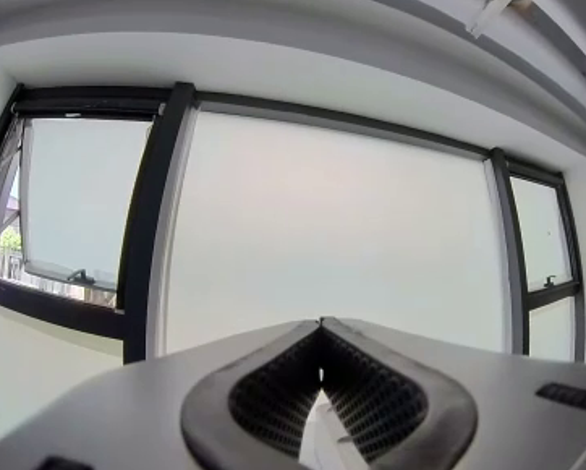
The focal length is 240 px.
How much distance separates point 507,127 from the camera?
87.1cm

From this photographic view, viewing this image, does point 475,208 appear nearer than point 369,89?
No

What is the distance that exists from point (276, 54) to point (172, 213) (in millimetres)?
646

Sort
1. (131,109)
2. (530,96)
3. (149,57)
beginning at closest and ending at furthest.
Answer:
1. (149,57)
2. (131,109)
3. (530,96)

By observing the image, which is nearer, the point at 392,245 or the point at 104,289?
the point at 104,289

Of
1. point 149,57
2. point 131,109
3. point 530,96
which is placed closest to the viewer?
point 149,57

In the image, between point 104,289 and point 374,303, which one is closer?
point 104,289

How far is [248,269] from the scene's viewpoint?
2.791ft

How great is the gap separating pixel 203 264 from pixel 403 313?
2.573 feet

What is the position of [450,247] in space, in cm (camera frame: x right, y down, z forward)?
(72.9, 7.2, 100.8)

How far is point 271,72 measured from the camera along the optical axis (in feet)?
2.507

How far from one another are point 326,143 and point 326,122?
0.319 ft

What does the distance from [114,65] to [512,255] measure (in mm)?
2019

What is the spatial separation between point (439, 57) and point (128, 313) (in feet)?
4.970

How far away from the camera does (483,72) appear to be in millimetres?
821

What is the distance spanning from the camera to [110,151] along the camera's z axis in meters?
0.804

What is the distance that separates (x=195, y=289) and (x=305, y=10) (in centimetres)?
108.4

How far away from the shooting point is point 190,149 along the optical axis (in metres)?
0.876

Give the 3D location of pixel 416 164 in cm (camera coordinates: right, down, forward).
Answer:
(59.5, -33.2, 105.1)

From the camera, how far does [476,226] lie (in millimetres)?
1057

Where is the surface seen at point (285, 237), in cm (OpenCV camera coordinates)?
(-2.7, 0.9, 88.9)

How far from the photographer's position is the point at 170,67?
2.426 ft

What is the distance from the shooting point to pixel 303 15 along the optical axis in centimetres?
68.1
